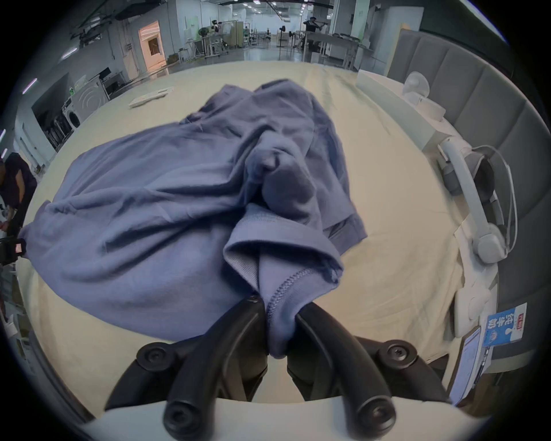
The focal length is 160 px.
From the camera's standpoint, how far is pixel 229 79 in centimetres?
31.8

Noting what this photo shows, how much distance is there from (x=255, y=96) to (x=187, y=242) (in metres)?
0.203

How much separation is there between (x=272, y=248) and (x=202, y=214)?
0.064 metres

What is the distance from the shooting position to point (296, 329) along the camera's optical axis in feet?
0.226

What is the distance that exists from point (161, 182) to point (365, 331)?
215 mm

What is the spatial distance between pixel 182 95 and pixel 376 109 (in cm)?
46.2

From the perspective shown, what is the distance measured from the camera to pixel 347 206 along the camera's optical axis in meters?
0.143

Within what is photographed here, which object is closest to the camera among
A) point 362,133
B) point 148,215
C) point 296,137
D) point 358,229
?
point 148,215

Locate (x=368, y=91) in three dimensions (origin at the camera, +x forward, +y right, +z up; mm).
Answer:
(287, 239, 332)

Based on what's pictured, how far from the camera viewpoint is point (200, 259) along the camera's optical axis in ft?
0.387

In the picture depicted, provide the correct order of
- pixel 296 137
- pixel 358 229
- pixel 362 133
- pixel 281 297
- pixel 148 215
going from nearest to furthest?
pixel 281 297
pixel 148 215
pixel 358 229
pixel 296 137
pixel 362 133

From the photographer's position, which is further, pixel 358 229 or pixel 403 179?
pixel 403 179

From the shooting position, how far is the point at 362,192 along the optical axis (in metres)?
0.162

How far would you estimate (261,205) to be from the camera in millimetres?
113

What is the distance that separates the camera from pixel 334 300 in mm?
115

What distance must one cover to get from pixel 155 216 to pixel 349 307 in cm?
17.6

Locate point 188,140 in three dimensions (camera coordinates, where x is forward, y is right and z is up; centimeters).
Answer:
(17.7, -11.2, 10.3)

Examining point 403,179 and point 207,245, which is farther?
point 403,179

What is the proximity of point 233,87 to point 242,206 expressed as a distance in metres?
0.217

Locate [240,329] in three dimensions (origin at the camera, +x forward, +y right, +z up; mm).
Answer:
(61, -15, -48)

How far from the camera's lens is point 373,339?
0.322ft

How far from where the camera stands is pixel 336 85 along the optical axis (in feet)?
1.059

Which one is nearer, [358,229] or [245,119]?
[358,229]
